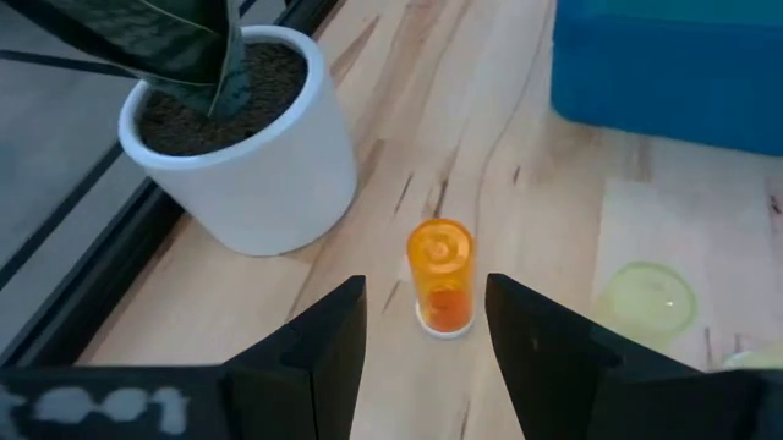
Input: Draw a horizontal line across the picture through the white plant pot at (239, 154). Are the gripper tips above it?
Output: no
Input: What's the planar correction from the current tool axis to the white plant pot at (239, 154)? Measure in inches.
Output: left: 2.8 inches, up: 1.1 inches
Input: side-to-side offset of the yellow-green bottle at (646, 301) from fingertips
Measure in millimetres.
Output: right: 99 millimetres
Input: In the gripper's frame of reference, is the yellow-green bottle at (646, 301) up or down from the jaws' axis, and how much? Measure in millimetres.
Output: down: 35 millimetres
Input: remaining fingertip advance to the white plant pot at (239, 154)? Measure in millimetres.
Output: 55 millimetres
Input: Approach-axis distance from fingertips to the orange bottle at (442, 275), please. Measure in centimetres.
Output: 2.3 centimetres
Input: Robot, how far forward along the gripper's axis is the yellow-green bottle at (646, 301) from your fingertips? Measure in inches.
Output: 2.1 inches
